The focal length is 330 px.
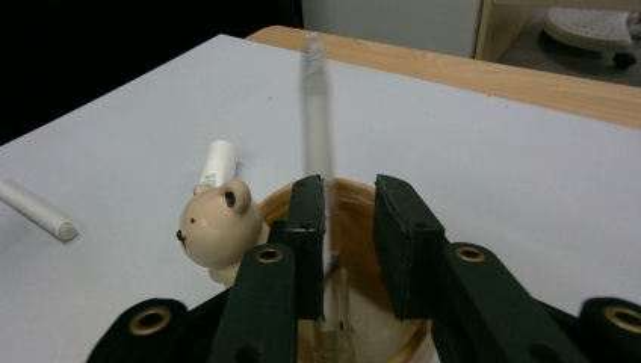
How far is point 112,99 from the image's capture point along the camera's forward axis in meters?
0.409

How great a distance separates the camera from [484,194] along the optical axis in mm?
212

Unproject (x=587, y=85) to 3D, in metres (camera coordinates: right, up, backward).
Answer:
(0.252, 0.090, -0.307)

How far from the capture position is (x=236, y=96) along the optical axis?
0.361 m

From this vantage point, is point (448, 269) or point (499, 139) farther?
point (499, 139)

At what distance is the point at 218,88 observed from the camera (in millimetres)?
381

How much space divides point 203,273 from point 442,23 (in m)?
1.401

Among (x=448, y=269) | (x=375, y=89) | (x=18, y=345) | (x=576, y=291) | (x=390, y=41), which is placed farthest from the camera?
(x=390, y=41)

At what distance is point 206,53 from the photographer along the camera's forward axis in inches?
18.33

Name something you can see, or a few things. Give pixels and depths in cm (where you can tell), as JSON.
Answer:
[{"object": "cup", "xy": [356, 227], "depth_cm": 12.9}, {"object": "clear pen", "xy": [318, 129]}]

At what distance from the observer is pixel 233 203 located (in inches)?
3.80

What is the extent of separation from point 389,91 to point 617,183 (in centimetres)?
18.6

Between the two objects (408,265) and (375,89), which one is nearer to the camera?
(408,265)

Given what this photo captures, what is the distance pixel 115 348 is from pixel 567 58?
6.184 ft

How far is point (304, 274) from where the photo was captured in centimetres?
7.6

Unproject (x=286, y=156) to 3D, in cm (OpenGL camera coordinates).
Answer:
(-2.8, 2.0, -27.2)

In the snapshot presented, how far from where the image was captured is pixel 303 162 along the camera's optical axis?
0.864 feet

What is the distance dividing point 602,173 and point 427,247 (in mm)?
207
